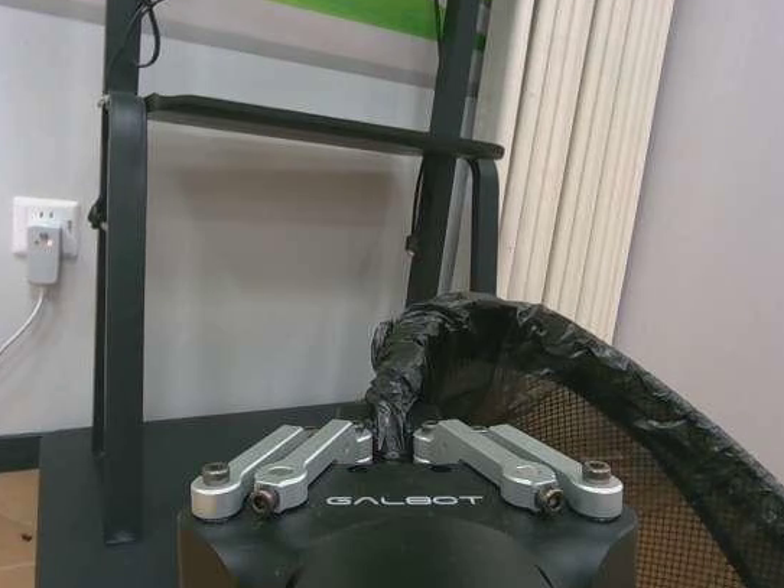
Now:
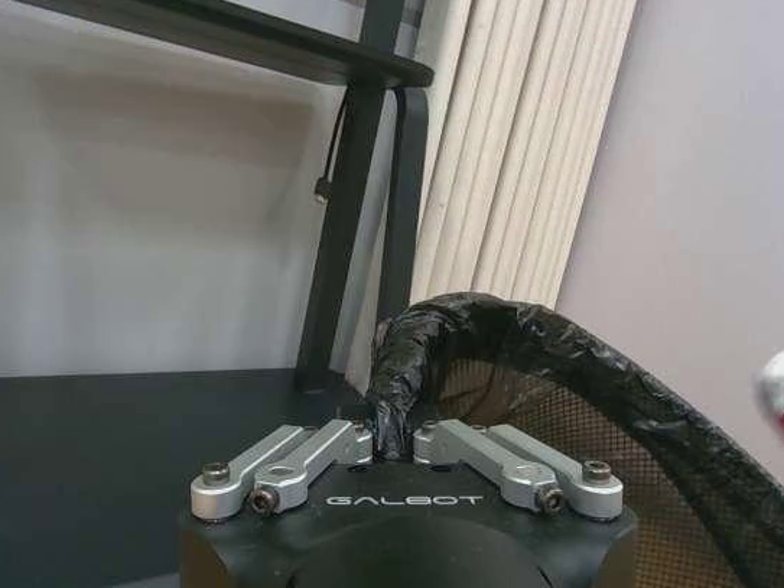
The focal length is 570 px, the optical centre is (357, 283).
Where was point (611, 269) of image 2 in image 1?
[664, 290]
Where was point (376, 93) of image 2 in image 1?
[448, 160]
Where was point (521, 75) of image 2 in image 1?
[569, 132]
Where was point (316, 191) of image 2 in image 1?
[407, 247]
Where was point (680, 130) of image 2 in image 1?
[715, 165]
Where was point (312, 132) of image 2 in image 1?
[393, 195]
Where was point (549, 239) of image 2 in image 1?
[604, 268]
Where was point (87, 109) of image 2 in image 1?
[217, 197]
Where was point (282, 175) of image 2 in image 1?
[370, 233]
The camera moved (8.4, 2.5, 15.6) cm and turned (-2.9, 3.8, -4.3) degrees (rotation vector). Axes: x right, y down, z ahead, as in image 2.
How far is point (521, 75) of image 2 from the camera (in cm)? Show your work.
Match in image 1: (569, 132)
Lens distortion: small
With the camera's turn undone = (569, 132) rotated by (2.9, -3.8, 4.3) degrees = (541, 119)
Parallax in y = 119 - 75 = 44 px
Pixels from centre = 119 - 283 = -164 px
Depth = (focal length × move down - pixels from centre × move ahead) / parallax = (570 × 2.5 - (-164) × 15.6) / 44 = (1425 - (-2558.4)) / 44 = 3983.4 / 44 = 90.5 cm
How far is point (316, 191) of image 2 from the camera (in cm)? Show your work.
Match in image 1: (407, 247)
Lens distortion: small
With the camera's turn undone = (407, 247) rotated by (2.9, -3.8, 4.3) degrees = (373, 221)
Parallax in x = 373 - 316 = 57 px
Pixels from centre = 373 - 357 = 16 px
Depth = (focal length × move right - pixels from centre × move ahead) / parallax = (570 × 8.4 - 16 × 15.6) / 57 = (4788 - 249.6) / 57 = 4538.4 / 57 = 79.6 cm
